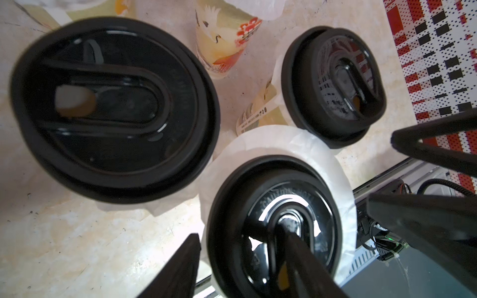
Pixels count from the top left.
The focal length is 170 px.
Operator: Is the black lid at (126, 153) right of the gripper or left of it?
Robot: left
Operator: Should the arm shift up or down, in the image from its camera, to be aimed at the black lid at (126, 153)?
Robot: up
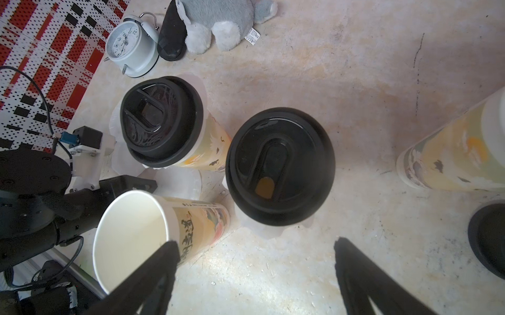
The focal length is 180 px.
Operator: Is the lid at (281, 155) right of the gripper or left of it?
Robot: right
Operator: Should the arm shift up or down, in the image from its camera, to be aimed at the lid at (281, 155)?
Robot: up
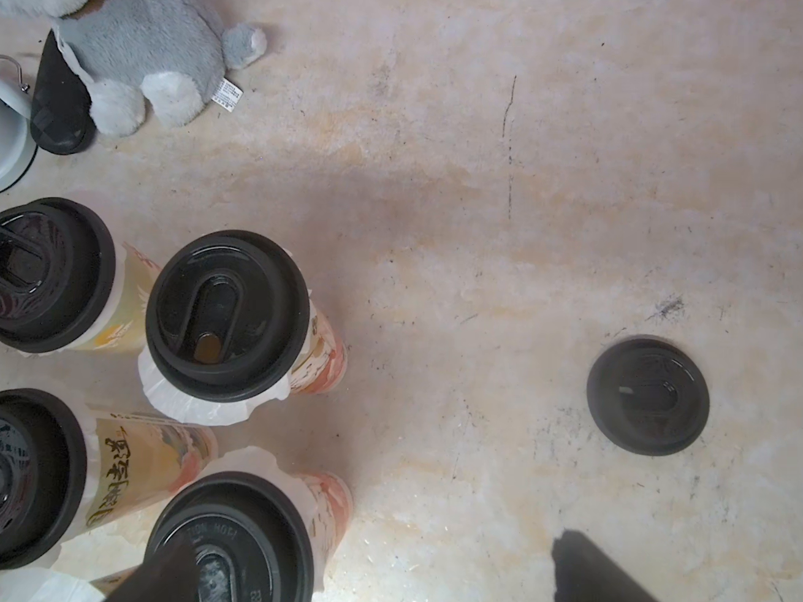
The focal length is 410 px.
Operator: Is the black lid at (228, 301) right of the gripper or left of it?
Robot: left
